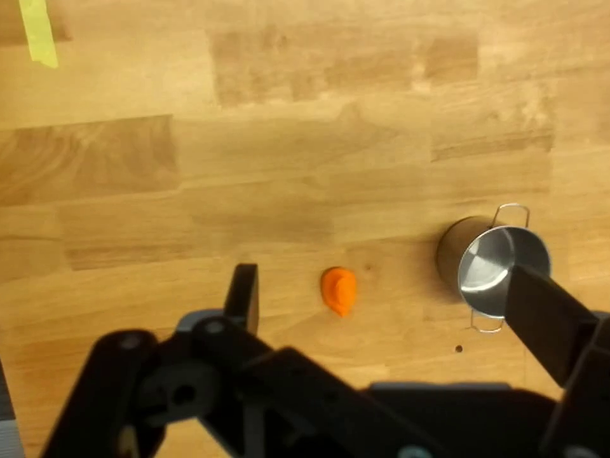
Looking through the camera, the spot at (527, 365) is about 0.563 metres away.
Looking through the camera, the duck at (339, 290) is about 0.505 metres away.
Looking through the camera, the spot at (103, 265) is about 0.498 metres away.
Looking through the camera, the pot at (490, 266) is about 0.527 metres away.
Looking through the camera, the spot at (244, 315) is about 0.123 metres away.
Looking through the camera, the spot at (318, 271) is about 0.516 metres away.
